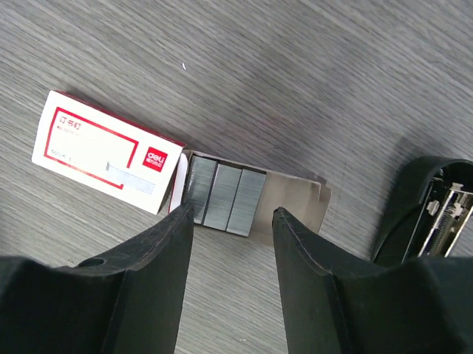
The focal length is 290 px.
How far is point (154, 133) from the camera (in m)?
0.144
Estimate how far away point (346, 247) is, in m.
0.162
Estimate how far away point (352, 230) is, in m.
0.159
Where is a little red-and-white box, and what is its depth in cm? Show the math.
Pixel: (87, 144)
Endpoints: (39, 123), (170, 179)
Size in the image = √((170 - 39)² + (179 - 123)²) = 142 px
Actual size ≈ 7.0 cm
Distance from the camera = focal length × actual size / size in the image = 290 × 7.0 / 142 = 14.3 cm
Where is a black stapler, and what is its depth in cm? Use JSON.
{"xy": [429, 206], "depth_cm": 12.7}
